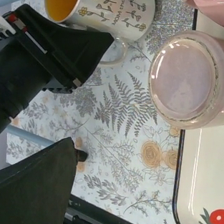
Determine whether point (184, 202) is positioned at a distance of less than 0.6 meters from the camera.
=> yes
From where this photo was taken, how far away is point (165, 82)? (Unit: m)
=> about 0.270 meters
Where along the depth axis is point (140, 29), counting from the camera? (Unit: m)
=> about 0.417 meters
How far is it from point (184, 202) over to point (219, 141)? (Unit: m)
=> about 0.095 meters
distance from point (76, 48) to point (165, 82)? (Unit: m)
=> about 0.134 meters
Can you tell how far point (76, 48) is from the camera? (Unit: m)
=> about 0.360 meters
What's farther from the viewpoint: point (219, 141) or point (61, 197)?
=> point (219, 141)
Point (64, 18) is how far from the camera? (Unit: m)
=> about 0.400 meters
